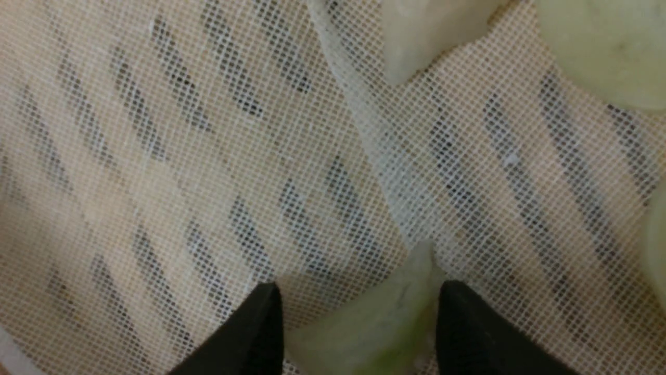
The estimated depth of the surface at column 210, row 254 from the camera is 13 centimetres.
From where the picture was taken, the surface at column 427, row 321 is about 12 centimetres away.
The distance from the camera to the surface at column 516, row 346 comes out to 8 centimetres.
In camera coordinates, the surface at column 54, row 314 has a depth of 12 centimetres.
The surface at column 112, row 260 sits 13 centimetres from the camera.
Between the surface at column 516, row 346 and the surface at column 112, row 260, the distance is 10 centimetres.
